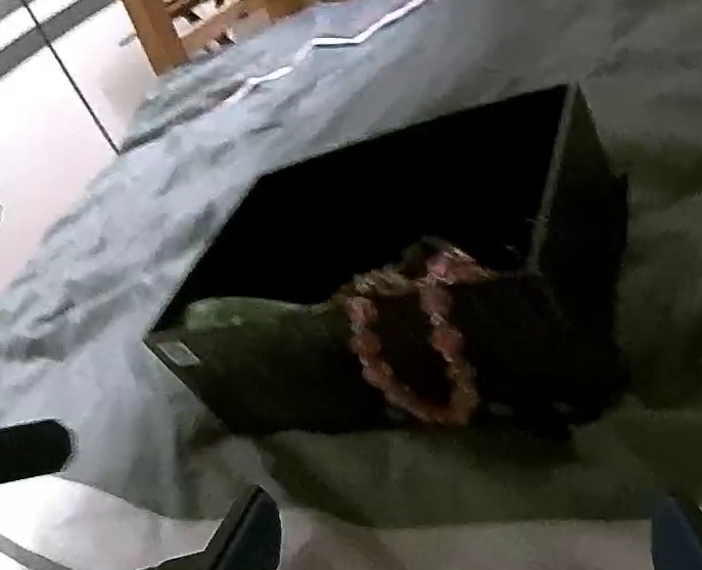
The spot at (154, 35) vs the spot at (51, 242): how much deeper into the scene is the first?
~0.108 meters

Can you tell how far the spot at (595, 18) is from the camera?
~0.379 meters

distance from camera to the spot at (700, 355)?
~0.169 meters

